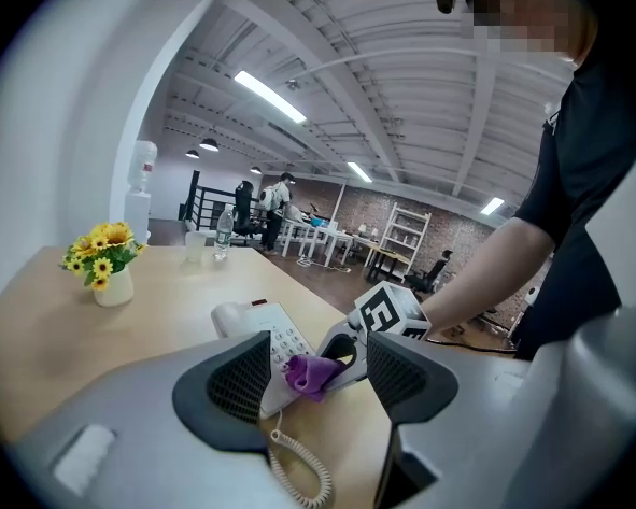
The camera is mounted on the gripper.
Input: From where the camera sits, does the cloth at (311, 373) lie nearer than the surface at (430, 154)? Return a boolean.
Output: true
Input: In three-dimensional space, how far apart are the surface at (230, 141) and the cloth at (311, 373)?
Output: Somewhere around 640.9 centimeters.
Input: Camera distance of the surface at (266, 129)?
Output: The depth is 350.4 centimeters.
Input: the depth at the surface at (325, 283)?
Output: The camera is 276.6 centimeters from the surface at (325, 283).
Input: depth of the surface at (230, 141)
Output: Its depth is about 438.0 centimeters.
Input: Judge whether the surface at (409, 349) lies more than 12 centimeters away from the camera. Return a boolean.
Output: false
